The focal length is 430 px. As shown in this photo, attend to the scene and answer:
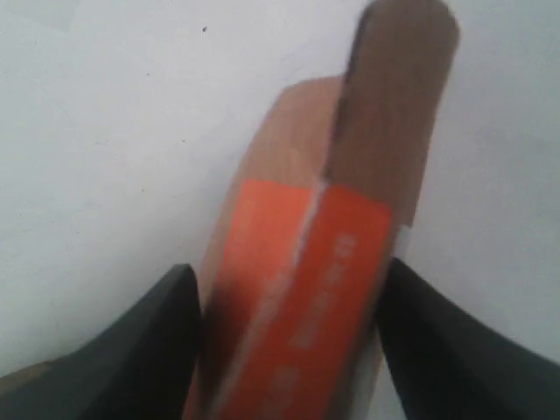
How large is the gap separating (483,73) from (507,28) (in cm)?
2.6

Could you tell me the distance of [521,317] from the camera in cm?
19.9

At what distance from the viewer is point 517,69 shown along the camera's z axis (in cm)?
21.8

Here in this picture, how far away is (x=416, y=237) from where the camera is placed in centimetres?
21.2

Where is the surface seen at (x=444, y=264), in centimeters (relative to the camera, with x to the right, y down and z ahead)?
(7.9, 3.5, 20.8)

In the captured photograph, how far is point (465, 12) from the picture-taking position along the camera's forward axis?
8.86 inches

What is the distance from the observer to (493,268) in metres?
0.20

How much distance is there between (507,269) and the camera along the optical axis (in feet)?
0.67

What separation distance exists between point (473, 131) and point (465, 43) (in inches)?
1.85

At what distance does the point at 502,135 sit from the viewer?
0.702 feet

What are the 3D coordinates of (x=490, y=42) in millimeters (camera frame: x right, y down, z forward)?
(108, -76, 222)

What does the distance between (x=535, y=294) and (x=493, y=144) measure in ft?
0.24

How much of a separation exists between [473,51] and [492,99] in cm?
2.7

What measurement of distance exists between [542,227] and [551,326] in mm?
45

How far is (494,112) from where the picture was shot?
21.6 centimetres

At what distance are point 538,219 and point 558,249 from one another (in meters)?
0.02

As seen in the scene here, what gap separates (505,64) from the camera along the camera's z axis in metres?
0.22

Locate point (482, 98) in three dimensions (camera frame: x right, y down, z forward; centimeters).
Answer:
(10.2, -4.7, 21.8)
